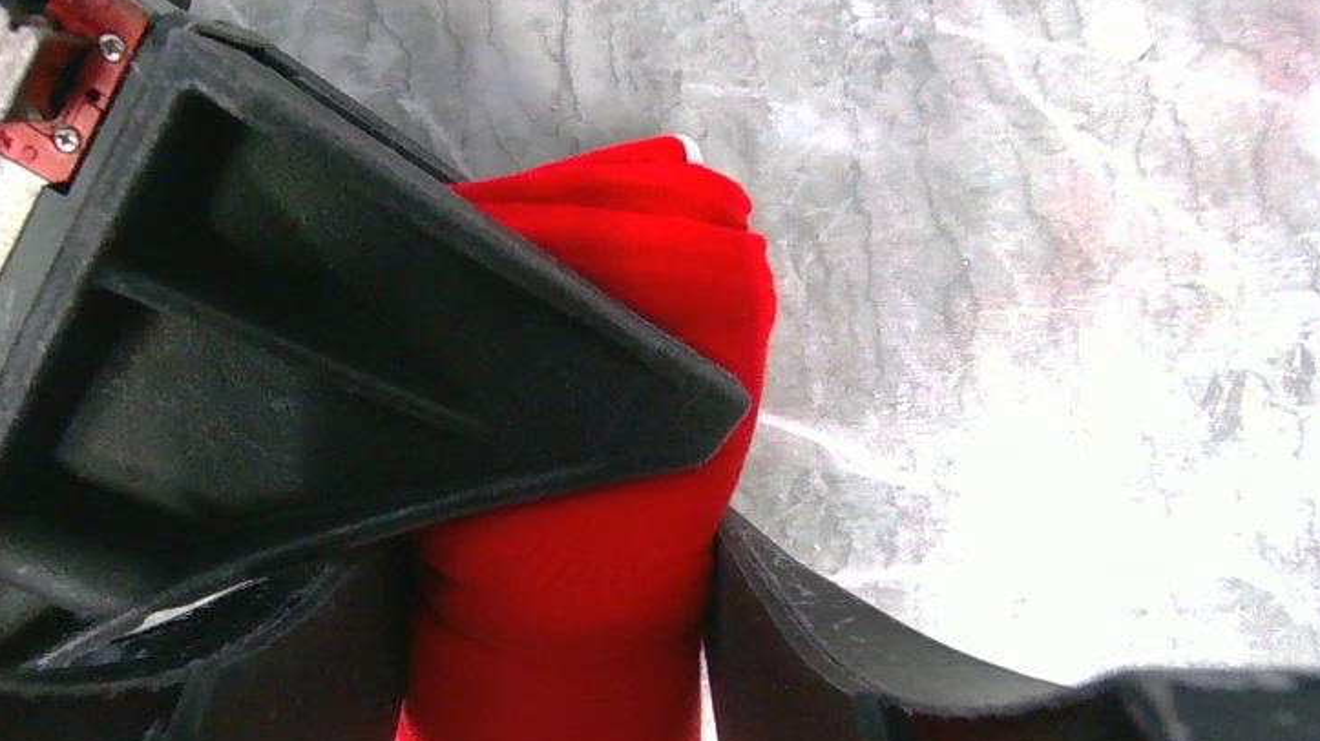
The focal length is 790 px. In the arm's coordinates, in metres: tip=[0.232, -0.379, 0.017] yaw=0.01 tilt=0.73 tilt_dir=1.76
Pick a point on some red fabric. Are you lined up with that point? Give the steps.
Red fabric: pixel (548, 721)
Where the gripper would land if lowered vertically: (561, 513)
Offset right in the image ~ 0.005 m
Offset up in the image ~ -0.026 m
Image right, in the arm's axes = (cos(yaw), sin(yaw)) = (cos(0.01), sin(0.01)) = (1.000, 0.010)
Image up, in the arm's axes = (-sin(yaw), cos(yaw)) = (-0.010, 1.000)
Move = offset right * image right + offset up * image up = 0.005 * (1.000, 0.010) + (-0.026) * (-0.010, 1.000) = (0.005, -0.026) m
Target = tip + move = (0.232, -0.379) + (0.005, -0.026) = (0.237, -0.405) m
Distance to move = sqrt(0.005**2 + (-0.026)**2) = 0.026 m
Lined up (within 0.02 m)? 0.026 >= 0.02, so no
